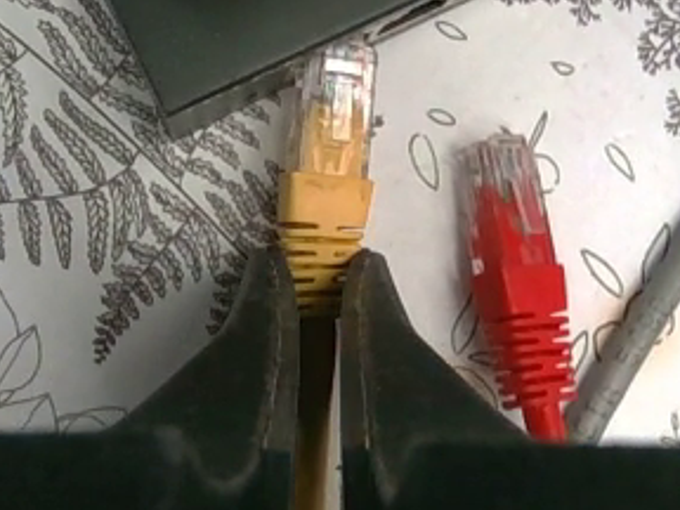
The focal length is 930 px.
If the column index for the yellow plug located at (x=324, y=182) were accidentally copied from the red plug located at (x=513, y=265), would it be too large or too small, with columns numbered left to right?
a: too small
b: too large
b
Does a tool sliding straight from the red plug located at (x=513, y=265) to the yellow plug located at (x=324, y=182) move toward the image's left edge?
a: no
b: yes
b
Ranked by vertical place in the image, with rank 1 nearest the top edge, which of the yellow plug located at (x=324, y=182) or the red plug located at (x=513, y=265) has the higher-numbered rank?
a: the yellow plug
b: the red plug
b
